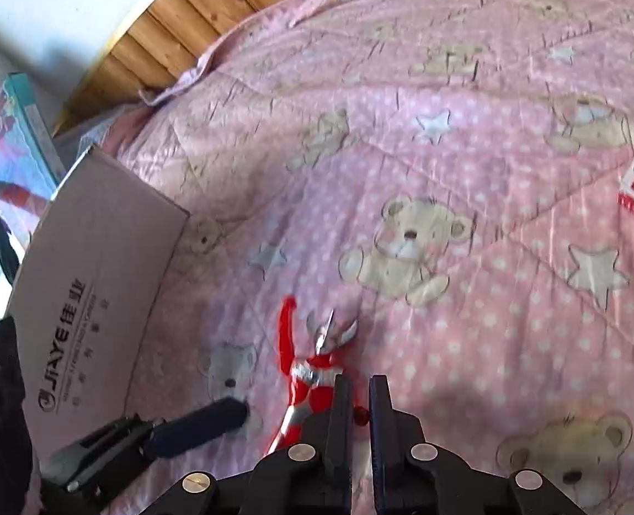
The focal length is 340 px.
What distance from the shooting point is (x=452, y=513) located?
50mm

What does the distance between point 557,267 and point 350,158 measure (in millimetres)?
143

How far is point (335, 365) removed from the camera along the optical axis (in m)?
0.143

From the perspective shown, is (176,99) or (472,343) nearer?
(472,343)

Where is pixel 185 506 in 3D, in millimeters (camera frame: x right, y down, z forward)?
(-31, 52, 55)

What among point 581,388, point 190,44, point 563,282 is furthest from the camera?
point 190,44

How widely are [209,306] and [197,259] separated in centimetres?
5.6

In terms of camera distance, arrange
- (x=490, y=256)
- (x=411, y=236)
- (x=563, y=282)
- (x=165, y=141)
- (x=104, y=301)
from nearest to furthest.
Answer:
(x=563, y=282)
(x=490, y=256)
(x=411, y=236)
(x=104, y=301)
(x=165, y=141)

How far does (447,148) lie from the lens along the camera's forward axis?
0.176m

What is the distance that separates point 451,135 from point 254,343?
0.165 m

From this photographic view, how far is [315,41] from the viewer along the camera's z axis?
1.205 ft

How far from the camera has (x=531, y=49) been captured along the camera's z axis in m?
0.180

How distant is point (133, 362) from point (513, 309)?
284 mm

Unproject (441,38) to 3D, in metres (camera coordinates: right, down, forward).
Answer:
(0.102, -0.198, 0.241)

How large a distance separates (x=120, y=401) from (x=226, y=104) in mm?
361

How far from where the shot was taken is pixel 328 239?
7.51 inches

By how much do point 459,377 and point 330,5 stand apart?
1.605 feet

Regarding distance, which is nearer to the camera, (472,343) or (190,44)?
(472,343)

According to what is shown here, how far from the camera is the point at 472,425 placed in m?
0.105

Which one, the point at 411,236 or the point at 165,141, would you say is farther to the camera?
the point at 165,141

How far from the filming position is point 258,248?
22.3 cm

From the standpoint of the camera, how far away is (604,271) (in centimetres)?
10.1

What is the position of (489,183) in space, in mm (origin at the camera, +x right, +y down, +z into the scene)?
(84, -39, 151)
